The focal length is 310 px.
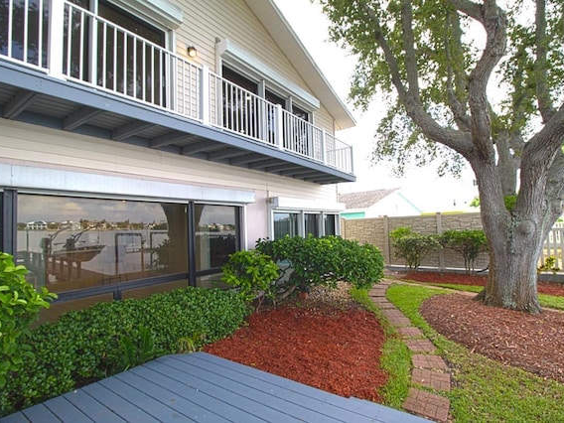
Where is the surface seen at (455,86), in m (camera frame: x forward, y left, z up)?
(7.57, -4.35, 3.12)

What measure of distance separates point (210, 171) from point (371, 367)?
4.46 m

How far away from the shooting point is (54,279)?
4.09m

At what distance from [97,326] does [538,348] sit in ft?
18.7

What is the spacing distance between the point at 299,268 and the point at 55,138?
4182 mm

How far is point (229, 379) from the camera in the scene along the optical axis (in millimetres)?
3258

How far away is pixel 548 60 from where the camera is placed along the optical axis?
6.29m

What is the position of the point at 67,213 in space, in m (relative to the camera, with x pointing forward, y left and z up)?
(4.26, 2.95, -0.03)

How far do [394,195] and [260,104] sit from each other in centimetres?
2705

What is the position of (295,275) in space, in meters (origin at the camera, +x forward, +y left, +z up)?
(5.88, -0.26, -1.23)

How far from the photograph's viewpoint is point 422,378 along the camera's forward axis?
3470 millimetres

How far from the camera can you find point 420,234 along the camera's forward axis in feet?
36.3

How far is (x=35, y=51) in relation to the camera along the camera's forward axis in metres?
3.92

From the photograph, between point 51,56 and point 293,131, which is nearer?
point 51,56

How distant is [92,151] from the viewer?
4408mm

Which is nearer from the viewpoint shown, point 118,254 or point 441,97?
point 118,254

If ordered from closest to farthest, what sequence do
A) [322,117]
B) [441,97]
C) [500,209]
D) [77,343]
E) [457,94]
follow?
[77,343], [500,209], [457,94], [441,97], [322,117]

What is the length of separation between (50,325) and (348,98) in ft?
34.2

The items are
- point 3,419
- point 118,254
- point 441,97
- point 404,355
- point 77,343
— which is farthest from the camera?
point 441,97

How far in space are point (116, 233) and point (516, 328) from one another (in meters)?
6.52

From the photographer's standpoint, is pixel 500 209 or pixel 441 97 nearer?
pixel 500 209

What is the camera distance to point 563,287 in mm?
7995

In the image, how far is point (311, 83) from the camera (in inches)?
391
